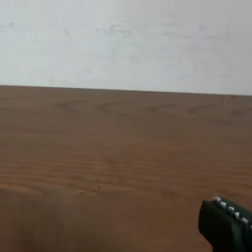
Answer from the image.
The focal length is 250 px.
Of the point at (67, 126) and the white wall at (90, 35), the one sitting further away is the white wall at (90, 35).
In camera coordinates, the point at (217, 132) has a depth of 499 mm.
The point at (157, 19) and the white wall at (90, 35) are 151 mm apart.
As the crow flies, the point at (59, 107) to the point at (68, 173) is 195 mm.
